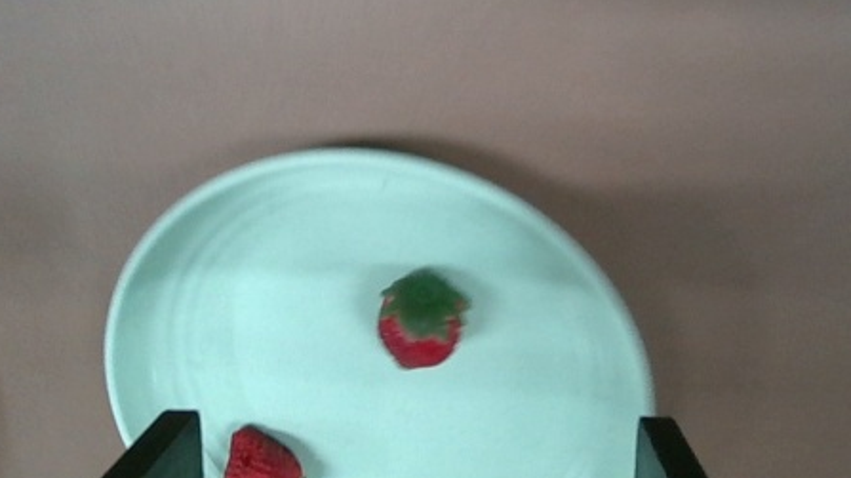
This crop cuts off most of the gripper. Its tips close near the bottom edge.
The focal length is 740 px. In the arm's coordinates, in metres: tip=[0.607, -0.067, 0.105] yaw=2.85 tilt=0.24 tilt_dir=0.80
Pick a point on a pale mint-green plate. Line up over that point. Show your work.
Pale mint-green plate: pixel (471, 477)
Where the gripper would land: (469, 269)
Gap right in the image ≈ -0.001 m
Gap up in the image ≈ -0.092 m
Image right, in the arm's axes = (cos(yaw), sin(yaw)) = (cos(2.85), sin(2.85)) = (-0.958, 0.287)
Image up, in the arm's axes = (-sin(yaw), cos(yaw)) = (-0.287, -0.958)
Move = gap right × image right + gap up × image up = -0.001 × (-0.958, 0.287) + (-0.092) × (-0.287, -0.958) = (0.027, 0.088) m
Target = tip + move = (0.607, -0.067) + (0.027, 0.088) = (0.634, 0.021) m
Length of the move = √(0.027² + 0.088²) = 0.092 m
Lined up before moving (within 0.02 m)? 0.092 ≥ 0.02, so no
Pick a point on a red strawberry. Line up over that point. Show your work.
Red strawberry: pixel (263, 475)
Where the gripper would land: (469, 269)
Gap right in the image ≈ -0.079 m
Gap up in the image ≈ -0.083 m
Image right, in the arm's axes = (cos(yaw), sin(yaw)) = (cos(2.85), sin(2.85)) = (-0.958, 0.287)
Image up, in the arm's axes = (-sin(yaw), cos(yaw)) = (-0.287, -0.958)
Move = gap right × image right + gap up × image up = -0.079 × (-0.958, 0.287) + (-0.083) × (-0.287, -0.958) = (0.100, 0.057) m
Target = tip + move = (0.607, -0.067) + (0.100, 0.057) = (0.707, -0.010) m
Length of the move = √(0.100² + 0.057²) = 0.115 m
Lined up before moving (within 0.02 m)? 0.115 ≥ 0.02, so no
